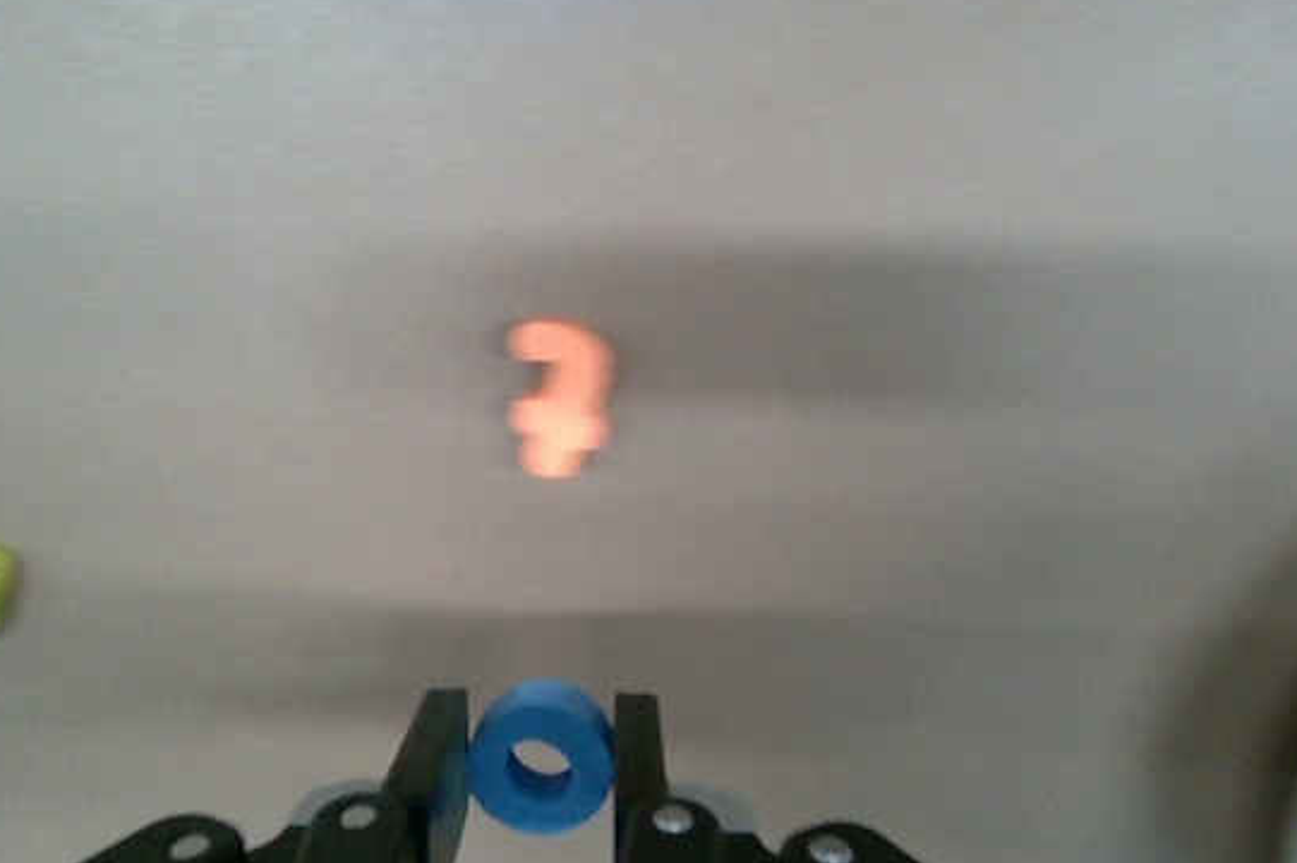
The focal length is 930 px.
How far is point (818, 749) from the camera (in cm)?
21.1
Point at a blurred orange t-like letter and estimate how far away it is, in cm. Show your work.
Location: (557, 401)
Edge pixels: (560, 320), (560, 478)
Span in the image = 478 − 320 = 158 px
Physical span ≈ 3.2 cm
Distance = focal length × physical span / span in the image = 930 × 3.2 / 158 = 18.8 cm
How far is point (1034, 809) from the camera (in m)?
0.214
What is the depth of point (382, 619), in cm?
20.3
